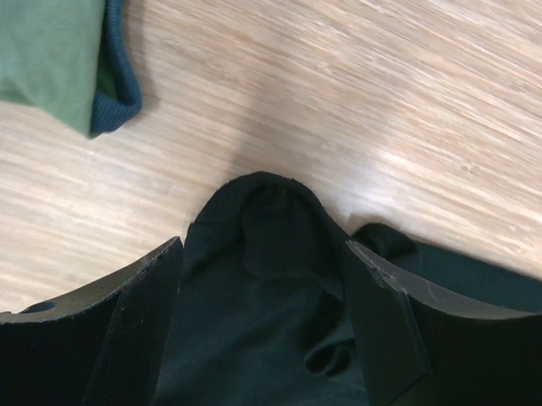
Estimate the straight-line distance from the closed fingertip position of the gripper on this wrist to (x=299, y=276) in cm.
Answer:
3.7

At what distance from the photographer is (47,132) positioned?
6.41 inches

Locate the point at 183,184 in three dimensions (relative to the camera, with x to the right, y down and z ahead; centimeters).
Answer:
(-4.7, -1.1, 17.5)

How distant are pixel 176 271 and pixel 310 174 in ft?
0.277

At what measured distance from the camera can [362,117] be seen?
0.555 feet

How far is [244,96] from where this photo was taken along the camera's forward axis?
16.3cm

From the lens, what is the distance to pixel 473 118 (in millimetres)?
172

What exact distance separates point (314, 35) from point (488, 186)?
12.7 centimetres

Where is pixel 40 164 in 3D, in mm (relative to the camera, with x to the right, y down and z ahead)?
(-118, -21, 168)

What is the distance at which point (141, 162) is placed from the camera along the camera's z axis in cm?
17.0

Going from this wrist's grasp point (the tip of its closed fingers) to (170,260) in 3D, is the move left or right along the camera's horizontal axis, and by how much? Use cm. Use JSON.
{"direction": "left", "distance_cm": 3.5}

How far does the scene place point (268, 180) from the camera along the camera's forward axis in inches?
6.88

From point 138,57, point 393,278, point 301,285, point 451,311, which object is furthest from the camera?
point 301,285

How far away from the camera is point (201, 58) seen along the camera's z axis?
0.513ft

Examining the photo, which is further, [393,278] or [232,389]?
[232,389]

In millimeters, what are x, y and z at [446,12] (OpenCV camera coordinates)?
(83, -91, 155)

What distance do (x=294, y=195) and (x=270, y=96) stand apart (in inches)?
2.04

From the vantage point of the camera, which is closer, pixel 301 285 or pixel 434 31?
pixel 434 31

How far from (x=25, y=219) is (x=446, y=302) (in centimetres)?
20.0

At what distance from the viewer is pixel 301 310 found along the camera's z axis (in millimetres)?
197

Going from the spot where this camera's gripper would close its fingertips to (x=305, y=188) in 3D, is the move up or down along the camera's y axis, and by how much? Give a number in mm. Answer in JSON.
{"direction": "up", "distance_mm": 27}

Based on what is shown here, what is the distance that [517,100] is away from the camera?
0.559 ft

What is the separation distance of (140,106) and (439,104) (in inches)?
5.80

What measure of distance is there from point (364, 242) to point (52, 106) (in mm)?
162

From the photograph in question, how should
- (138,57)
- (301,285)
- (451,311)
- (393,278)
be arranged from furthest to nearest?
(301,285)
(138,57)
(393,278)
(451,311)

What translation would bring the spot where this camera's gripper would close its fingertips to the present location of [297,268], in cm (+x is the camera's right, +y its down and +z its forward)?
(1.7, 1.5, 2.4)

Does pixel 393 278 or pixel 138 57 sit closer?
pixel 393 278
